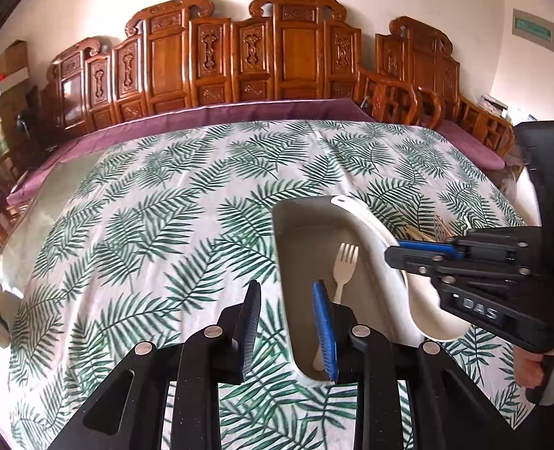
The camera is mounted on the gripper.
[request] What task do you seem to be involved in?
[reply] handling tableware on a table
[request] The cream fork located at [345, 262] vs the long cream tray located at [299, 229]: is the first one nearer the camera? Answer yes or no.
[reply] Yes.
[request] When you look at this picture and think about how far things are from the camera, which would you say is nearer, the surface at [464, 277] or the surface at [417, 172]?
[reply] The surface at [464, 277].
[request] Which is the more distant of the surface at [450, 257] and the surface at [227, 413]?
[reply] The surface at [227, 413].
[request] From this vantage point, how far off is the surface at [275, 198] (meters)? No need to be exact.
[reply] 0.37 metres.
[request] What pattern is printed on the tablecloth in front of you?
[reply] green fern-like leaves on white
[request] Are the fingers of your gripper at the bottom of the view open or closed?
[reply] open
